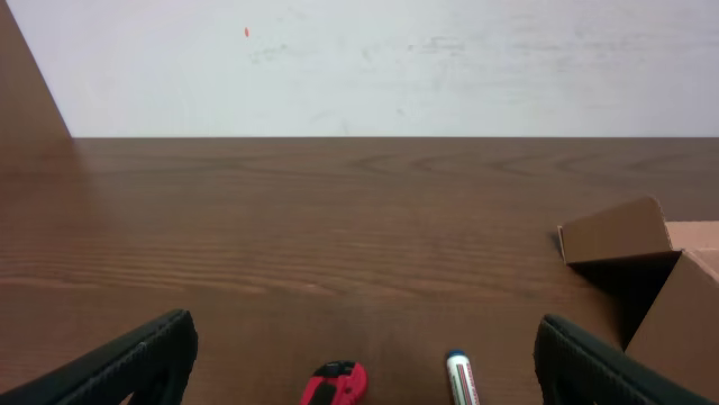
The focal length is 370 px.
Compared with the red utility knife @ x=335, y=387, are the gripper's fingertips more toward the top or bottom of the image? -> top
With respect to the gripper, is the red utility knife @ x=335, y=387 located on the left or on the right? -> left
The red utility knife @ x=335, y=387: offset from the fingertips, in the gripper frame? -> left by 0.018 metres, down by 0.143 metres, forward by 0.092 metres
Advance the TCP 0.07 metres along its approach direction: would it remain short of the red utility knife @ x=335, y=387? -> yes
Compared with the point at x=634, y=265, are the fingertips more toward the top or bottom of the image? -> bottom
